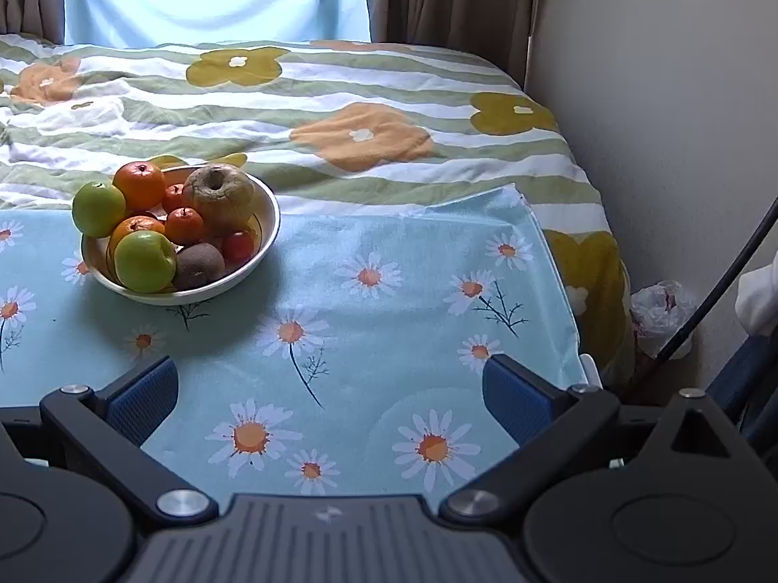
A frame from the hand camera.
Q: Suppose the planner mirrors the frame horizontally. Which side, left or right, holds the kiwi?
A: right
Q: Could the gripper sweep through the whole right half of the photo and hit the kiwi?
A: no
